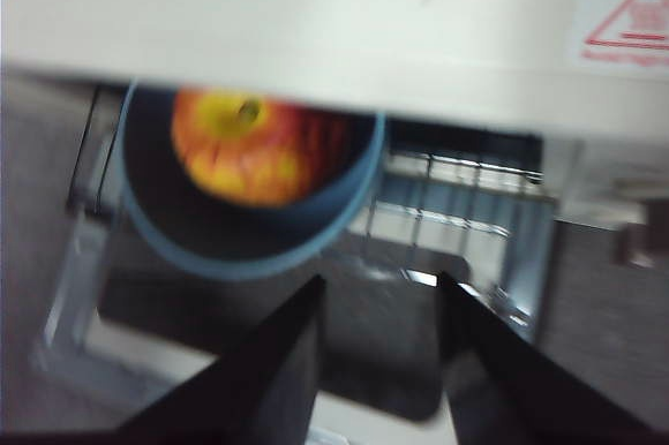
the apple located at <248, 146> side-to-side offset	left 5.2 cm
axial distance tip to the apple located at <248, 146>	8.9 cm
